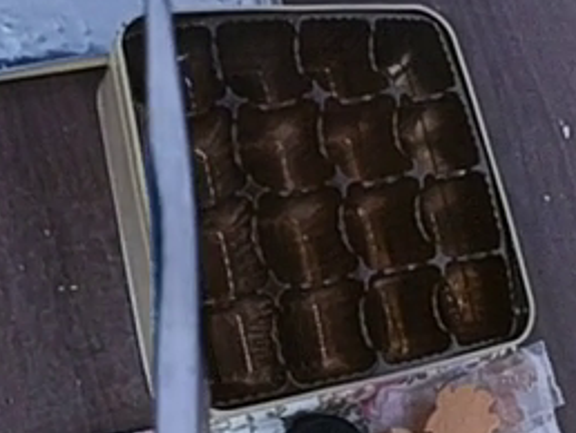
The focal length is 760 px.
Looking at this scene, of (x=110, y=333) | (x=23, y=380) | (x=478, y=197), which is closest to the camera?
(x=23, y=380)

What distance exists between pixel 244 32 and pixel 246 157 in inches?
2.38

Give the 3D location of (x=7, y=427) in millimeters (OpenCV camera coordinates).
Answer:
(-121, 94, 309)

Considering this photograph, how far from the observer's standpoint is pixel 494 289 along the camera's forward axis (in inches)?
14.34

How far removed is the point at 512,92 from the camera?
1.552 ft

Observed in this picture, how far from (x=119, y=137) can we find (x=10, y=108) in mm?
57

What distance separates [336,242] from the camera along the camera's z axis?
0.35m

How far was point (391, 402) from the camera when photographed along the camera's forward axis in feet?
1.21

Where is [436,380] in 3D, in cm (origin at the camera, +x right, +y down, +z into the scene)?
(7.8, 8.4, 38.4)

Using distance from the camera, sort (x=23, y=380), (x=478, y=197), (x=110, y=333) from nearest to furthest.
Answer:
(x=23, y=380), (x=110, y=333), (x=478, y=197)

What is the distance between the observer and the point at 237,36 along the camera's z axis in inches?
13.80

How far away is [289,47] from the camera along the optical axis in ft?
1.19

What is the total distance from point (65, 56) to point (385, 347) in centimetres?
21.0

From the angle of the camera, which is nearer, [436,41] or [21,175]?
[21,175]

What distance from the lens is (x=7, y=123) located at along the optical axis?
0.35 meters

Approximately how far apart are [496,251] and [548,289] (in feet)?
0.30

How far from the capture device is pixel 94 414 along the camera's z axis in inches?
12.81

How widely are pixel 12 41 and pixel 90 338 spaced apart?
15.3 cm

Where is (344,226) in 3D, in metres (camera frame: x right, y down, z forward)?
(0.026, 0.005, 0.350)

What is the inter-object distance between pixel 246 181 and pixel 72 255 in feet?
0.29

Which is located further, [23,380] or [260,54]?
[260,54]

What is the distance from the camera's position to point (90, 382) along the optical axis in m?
0.33
